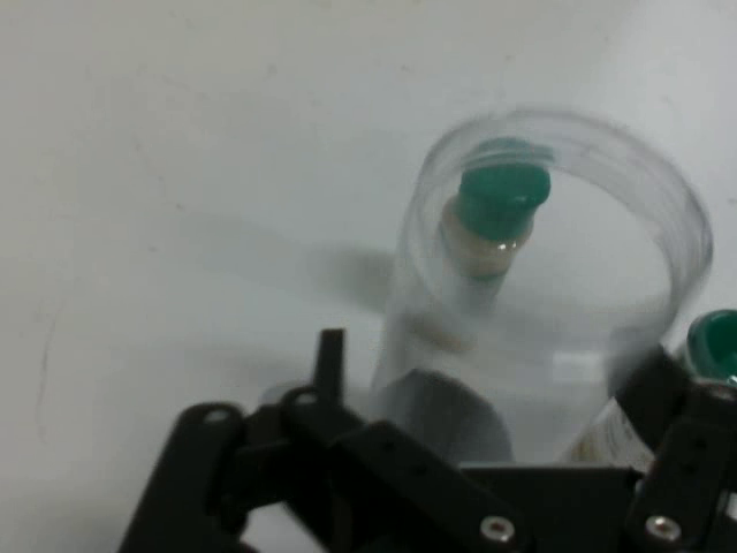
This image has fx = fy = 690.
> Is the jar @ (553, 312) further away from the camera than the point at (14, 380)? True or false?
True
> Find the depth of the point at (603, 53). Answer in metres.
0.484 m
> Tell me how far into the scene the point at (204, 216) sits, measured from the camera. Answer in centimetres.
35.7 cm
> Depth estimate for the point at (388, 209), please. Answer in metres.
0.376 m
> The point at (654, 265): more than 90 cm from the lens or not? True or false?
False
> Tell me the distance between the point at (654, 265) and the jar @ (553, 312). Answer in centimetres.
7.2 cm
